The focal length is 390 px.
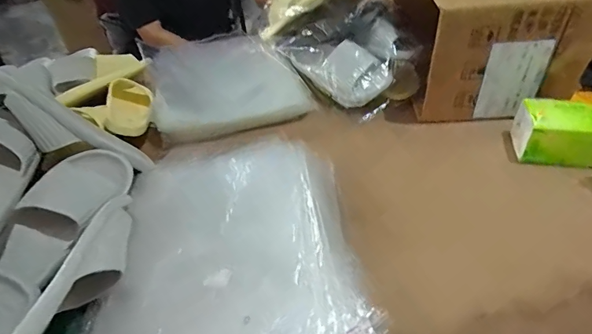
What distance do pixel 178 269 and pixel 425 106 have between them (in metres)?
0.522

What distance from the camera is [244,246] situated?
552mm

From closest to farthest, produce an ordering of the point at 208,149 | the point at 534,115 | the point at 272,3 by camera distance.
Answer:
1. the point at 534,115
2. the point at 208,149
3. the point at 272,3

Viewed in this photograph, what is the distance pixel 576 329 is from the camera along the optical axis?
0.461m

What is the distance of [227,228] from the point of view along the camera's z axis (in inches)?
22.83

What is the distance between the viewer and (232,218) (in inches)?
23.07

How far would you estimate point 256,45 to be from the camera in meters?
0.942

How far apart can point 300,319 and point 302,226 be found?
0.128 m

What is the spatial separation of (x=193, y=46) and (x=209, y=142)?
32.7 cm

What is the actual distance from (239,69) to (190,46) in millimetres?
181

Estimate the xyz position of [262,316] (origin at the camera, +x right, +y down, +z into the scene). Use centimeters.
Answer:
(-4.1, 18.3, 48.1)

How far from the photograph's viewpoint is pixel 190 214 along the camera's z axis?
602mm

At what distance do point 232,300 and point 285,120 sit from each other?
0.409m

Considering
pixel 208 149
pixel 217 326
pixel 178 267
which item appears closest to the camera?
pixel 217 326

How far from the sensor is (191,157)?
72.4 cm

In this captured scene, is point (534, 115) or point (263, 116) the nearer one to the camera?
point (534, 115)

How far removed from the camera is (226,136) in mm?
796

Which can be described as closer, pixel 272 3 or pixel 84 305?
pixel 84 305

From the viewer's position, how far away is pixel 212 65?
896 millimetres

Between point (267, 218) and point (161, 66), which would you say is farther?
point (161, 66)

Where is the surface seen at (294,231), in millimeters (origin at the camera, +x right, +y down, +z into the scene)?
(-2, 90, 543)

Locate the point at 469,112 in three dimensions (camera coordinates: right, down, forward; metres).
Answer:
(0.334, -0.105, 0.742)

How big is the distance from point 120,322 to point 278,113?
470 mm
